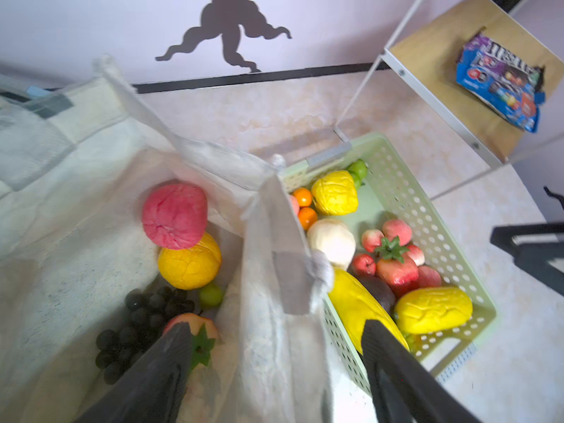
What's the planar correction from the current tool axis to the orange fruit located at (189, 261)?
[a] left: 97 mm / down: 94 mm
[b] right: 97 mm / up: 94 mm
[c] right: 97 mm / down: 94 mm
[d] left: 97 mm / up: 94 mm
[a]
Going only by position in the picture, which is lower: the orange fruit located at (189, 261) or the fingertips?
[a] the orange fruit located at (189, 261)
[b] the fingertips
[b]
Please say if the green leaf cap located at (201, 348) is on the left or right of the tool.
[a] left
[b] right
[a]
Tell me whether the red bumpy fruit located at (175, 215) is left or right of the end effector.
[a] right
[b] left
[b]
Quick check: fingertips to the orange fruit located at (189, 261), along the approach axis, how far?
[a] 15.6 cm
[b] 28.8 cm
[a]
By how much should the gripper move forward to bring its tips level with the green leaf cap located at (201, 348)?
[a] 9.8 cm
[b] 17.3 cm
[a]
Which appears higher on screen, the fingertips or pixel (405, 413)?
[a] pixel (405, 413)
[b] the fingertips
[b]
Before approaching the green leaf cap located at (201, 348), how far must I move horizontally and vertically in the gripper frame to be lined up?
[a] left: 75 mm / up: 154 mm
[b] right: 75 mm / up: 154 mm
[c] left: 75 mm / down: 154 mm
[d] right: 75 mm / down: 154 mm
[c]
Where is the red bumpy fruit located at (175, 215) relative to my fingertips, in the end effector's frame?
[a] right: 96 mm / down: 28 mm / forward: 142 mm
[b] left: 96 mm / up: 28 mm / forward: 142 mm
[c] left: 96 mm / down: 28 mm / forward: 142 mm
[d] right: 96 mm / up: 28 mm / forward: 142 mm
[c]
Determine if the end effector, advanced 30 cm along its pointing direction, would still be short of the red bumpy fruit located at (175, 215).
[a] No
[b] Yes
[a]
